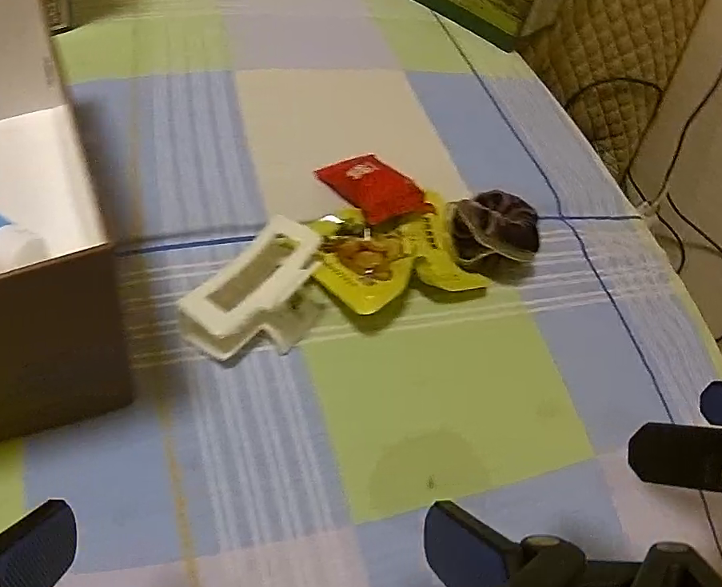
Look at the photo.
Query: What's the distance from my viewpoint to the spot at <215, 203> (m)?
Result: 0.351 m or so.
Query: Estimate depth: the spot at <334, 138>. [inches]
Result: Around 16.3 in.
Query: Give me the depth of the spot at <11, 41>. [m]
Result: The spot at <11, 41> sits about 0.310 m away.
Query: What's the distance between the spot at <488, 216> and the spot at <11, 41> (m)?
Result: roughly 0.316 m
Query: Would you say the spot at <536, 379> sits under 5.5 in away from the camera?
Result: no
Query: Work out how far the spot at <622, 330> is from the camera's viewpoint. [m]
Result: Close to 0.374 m.
